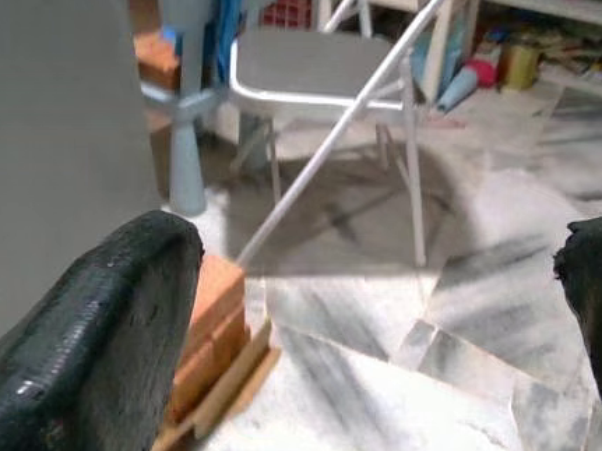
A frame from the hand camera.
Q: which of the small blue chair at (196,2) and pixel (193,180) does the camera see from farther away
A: That's pixel (193,180).
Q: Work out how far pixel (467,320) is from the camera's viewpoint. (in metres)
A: Estimated at 1.146 m.
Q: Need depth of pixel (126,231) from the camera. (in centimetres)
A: The depth is 8.8 cm.
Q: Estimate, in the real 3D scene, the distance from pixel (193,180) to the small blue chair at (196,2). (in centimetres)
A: I get 41.3 cm.
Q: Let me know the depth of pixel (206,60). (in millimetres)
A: 1243 mm from the camera.
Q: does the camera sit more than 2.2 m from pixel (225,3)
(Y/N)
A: N
